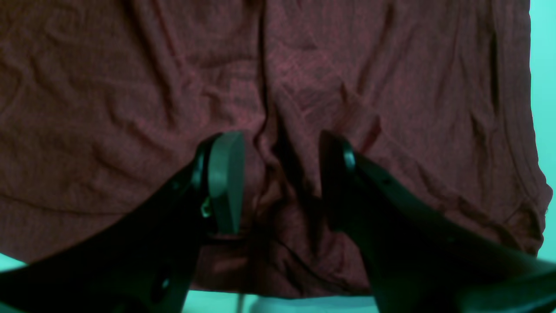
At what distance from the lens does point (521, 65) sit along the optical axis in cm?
17.1

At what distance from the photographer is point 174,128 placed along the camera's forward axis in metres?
0.142

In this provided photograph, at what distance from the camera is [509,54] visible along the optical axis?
0.170m

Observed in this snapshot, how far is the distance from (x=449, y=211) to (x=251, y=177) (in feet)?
0.444

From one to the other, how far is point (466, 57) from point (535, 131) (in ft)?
0.259

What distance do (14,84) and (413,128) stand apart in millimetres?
242

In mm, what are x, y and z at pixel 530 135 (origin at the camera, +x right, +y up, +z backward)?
(186, 16, -173)

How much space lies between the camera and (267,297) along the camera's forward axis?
14.6 centimetres

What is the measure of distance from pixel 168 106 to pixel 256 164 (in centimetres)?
6.2

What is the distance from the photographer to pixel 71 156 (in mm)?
133

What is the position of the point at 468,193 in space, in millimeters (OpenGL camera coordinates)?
(131, -25, -163)

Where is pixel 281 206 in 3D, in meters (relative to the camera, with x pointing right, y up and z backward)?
(0.002, -0.030, -0.146)

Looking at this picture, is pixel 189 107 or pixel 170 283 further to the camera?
pixel 189 107

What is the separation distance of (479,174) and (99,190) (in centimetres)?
24.4

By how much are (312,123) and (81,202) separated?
14.2cm

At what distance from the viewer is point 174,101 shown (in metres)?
0.141

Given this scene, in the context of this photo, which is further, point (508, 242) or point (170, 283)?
point (508, 242)

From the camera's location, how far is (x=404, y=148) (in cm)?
15.6

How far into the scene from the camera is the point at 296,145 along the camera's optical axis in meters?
0.144

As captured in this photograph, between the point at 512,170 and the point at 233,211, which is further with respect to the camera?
the point at 512,170

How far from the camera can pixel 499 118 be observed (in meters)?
0.169
